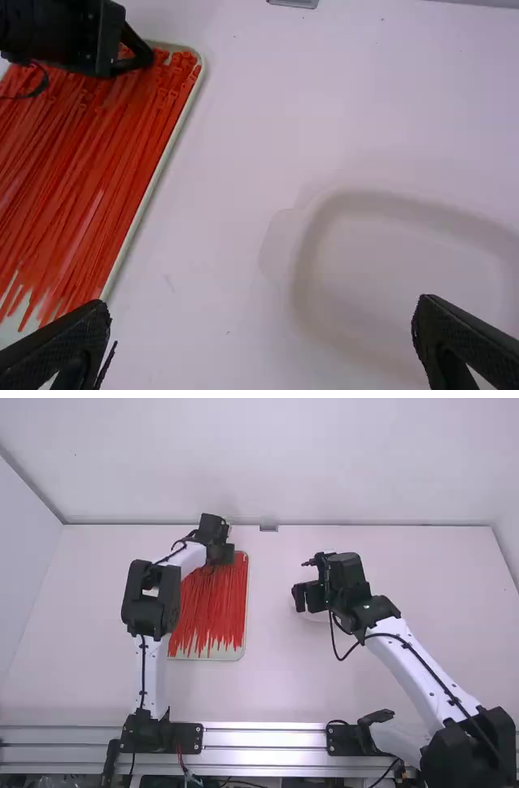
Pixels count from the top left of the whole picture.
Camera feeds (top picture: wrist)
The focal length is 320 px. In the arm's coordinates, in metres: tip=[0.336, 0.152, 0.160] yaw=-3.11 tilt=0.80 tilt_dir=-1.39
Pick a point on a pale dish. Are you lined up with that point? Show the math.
Pale dish: at (325, 205)
Spot straight below the gripper: (295, 312)
Offset right in the picture: about 0.030 m
Offset up in the picture: about 0.085 m
Picture right, in the arm's axes = (cos(yaw), sin(yaw)) = (cos(-3.11), sin(-3.11)) = (-1.000, -0.032)
Picture up, in the arm's axes = (-sin(yaw), cos(yaw)) = (0.032, -1.000)
Move = offset right * picture right + offset up * picture up = 0.030 * (-1.000, -0.032) + 0.085 * (0.032, -1.000) = (-0.027, -0.086) m
Target = tip + move = (0.336, 0.152) + (-0.027, -0.086) = (0.309, 0.066) m
Distance to move = sqrt((-0.027)^2 + (-0.086)^2) = 0.090 m
Lined up (within 0.02 m)? 0.090 >= 0.02, so no
